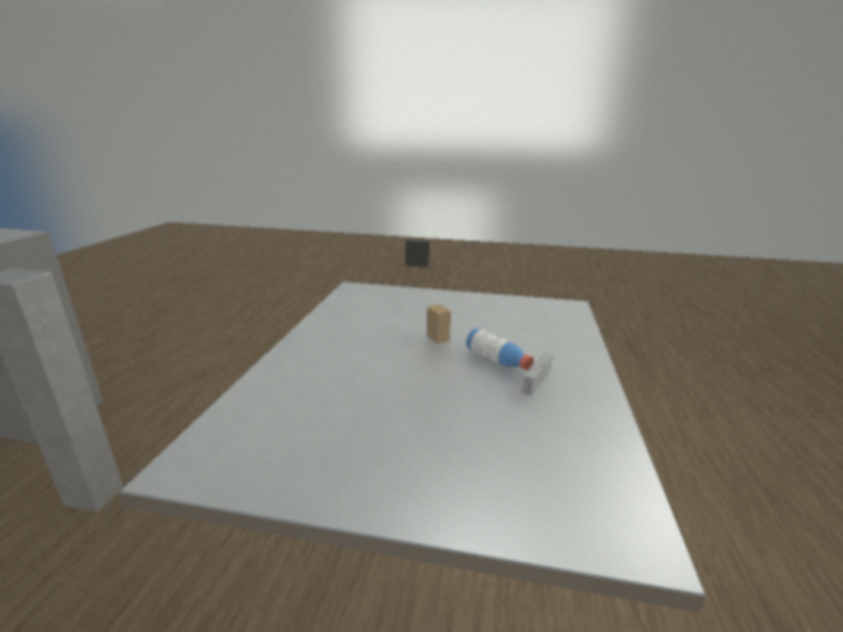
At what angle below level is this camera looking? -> around 24°
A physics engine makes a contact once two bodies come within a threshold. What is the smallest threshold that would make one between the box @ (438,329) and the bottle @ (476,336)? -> around 0.06 m
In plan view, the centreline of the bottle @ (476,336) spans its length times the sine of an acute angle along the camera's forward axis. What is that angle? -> around 48°
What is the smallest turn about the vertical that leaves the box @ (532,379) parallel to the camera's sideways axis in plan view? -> around 57°
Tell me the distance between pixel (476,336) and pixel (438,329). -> around 0.09 m
